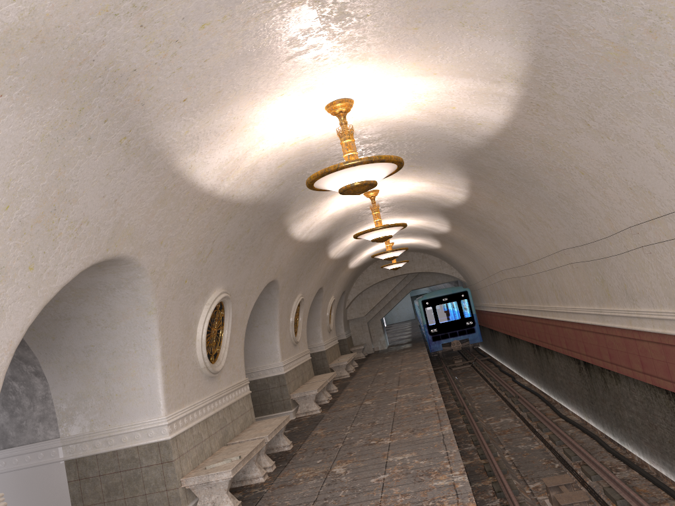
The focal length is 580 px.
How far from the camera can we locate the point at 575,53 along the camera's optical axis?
13.9 ft

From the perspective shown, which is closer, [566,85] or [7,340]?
[7,340]

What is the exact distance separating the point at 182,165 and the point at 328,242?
27.6ft

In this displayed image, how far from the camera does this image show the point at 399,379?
15161 millimetres

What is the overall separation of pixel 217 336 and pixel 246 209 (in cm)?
231

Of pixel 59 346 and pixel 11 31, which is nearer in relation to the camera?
pixel 11 31

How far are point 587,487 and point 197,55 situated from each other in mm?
7480

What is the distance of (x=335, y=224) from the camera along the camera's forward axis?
12.4 m

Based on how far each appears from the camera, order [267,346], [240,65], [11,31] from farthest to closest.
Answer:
[267,346]
[240,65]
[11,31]

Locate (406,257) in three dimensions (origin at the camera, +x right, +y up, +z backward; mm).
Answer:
(2931, -182, -24874)

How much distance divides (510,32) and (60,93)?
3.10 metres

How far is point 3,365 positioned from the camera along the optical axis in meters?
4.05

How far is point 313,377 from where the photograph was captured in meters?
15.2

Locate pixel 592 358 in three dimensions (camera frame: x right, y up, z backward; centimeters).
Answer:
(408, -169, -937)

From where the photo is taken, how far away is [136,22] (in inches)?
134

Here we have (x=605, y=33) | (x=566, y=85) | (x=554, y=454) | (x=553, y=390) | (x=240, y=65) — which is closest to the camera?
(x=605, y=33)

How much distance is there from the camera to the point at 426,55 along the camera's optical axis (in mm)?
4956

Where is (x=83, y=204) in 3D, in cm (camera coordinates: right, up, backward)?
(-191, 36, -438)

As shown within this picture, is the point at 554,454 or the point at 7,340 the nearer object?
the point at 7,340

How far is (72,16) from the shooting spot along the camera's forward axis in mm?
3077

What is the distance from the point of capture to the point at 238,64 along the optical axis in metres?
4.43

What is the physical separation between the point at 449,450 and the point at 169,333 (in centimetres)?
370

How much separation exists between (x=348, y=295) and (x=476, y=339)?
5.58m
